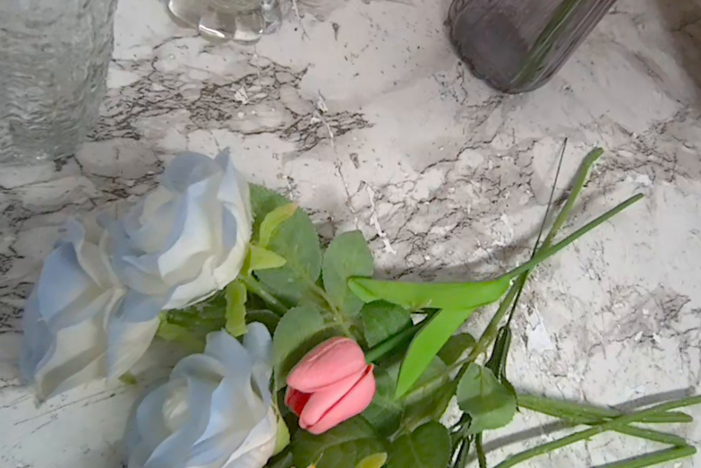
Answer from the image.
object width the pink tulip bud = 4 cm
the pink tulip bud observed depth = 26 cm
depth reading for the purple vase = 41 cm
